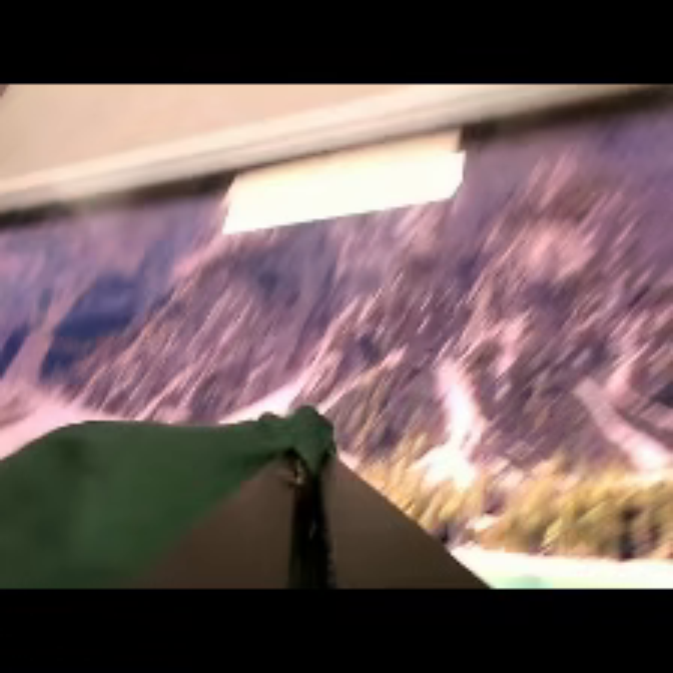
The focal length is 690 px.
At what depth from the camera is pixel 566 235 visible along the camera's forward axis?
764 mm

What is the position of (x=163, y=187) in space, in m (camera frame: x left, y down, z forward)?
(0.207, -0.300, 1.108)

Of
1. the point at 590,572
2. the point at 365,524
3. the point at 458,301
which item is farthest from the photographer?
the point at 458,301

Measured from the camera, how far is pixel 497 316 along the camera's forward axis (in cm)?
72.8

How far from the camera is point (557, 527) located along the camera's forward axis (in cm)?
58.0

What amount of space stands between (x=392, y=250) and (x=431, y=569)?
77.1cm

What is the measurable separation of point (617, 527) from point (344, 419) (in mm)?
278

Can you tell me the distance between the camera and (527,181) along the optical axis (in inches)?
32.67

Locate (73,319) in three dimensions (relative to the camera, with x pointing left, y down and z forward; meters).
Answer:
(0.312, -0.077, 0.982)

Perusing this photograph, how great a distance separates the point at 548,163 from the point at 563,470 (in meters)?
0.415

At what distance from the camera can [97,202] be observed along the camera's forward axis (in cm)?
114.9

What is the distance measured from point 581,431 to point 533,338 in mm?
118

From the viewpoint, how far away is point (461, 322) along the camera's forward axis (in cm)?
74.0

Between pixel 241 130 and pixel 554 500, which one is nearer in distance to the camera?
pixel 554 500

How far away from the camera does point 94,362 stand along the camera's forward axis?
91.2 cm

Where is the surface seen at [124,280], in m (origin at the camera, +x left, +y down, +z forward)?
(0.243, -0.135, 0.997)

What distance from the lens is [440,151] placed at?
932mm

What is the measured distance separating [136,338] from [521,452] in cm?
51.6

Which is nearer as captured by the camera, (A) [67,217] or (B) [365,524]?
(B) [365,524]

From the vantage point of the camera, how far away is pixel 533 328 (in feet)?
2.299

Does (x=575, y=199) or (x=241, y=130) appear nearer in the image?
(x=575, y=199)

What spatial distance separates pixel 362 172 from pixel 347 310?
257mm

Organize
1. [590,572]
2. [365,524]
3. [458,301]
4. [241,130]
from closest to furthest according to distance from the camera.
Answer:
[365,524] → [590,572] → [458,301] → [241,130]
